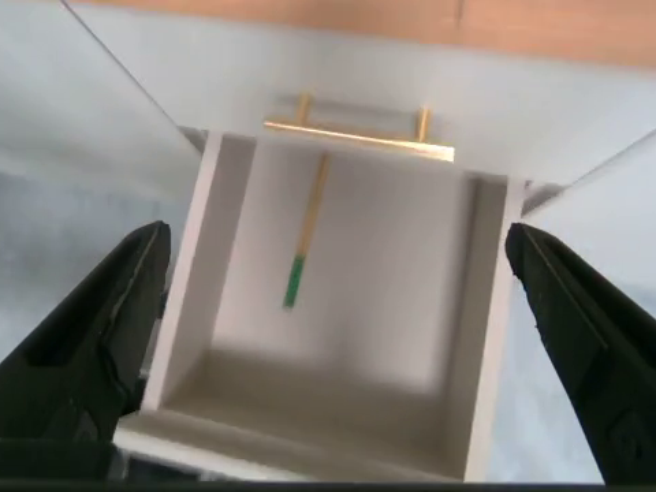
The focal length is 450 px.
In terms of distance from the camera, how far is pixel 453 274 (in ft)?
1.956

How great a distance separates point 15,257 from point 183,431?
83.3 cm

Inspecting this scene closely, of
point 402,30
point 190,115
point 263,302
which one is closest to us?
point 402,30

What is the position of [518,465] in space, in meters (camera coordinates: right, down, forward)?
(0.378, 0.437, 0.901)

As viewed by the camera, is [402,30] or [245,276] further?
[245,276]

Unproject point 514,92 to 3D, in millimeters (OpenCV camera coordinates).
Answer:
(106, -88, 258)

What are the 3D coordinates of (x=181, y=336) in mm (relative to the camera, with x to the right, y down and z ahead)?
(-159, 98, 476)

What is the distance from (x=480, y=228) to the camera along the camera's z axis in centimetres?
54.6

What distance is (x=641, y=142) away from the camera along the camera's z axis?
0.299m

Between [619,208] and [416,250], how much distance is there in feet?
0.763

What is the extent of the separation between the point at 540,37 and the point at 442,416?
473 mm

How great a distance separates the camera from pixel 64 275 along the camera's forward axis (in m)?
0.991

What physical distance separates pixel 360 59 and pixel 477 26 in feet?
0.217

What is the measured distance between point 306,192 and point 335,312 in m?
0.169

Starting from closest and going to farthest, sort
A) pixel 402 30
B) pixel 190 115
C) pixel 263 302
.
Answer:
pixel 402 30
pixel 190 115
pixel 263 302

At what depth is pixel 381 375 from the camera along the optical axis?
575 millimetres

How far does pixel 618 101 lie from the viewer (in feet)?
0.818

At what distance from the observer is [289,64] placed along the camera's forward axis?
26.4 centimetres

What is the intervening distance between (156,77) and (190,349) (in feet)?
1.022

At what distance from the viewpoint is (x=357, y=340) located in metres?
0.584

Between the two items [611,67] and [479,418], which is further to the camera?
[479,418]

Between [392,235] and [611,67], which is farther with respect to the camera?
[392,235]

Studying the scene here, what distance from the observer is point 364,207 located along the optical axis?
613 mm
